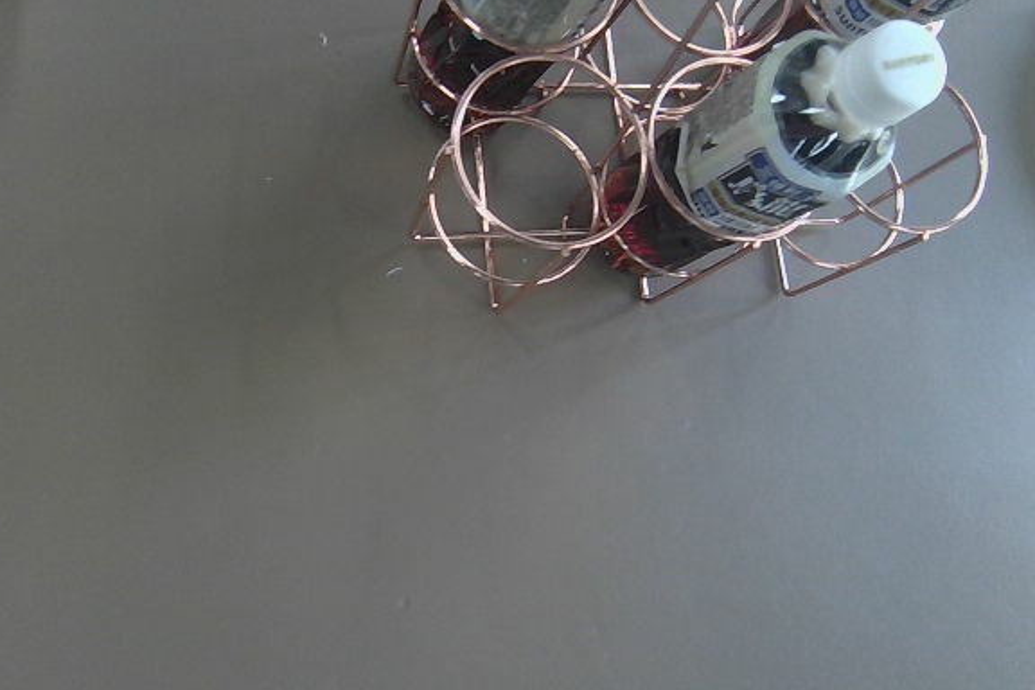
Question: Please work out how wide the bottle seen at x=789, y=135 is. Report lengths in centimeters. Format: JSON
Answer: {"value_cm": 5.8}

